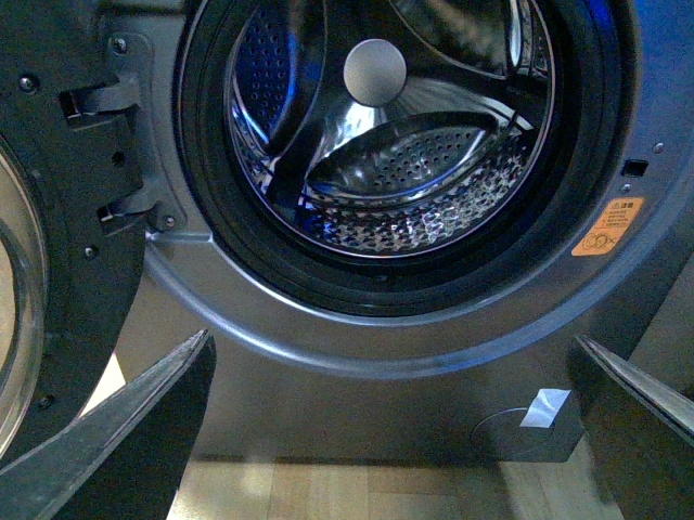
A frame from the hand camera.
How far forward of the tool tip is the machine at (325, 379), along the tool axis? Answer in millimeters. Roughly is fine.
Roughly 308 millimetres
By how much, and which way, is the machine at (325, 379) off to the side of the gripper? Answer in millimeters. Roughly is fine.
Left by 35 millimetres
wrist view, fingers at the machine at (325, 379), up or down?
Down
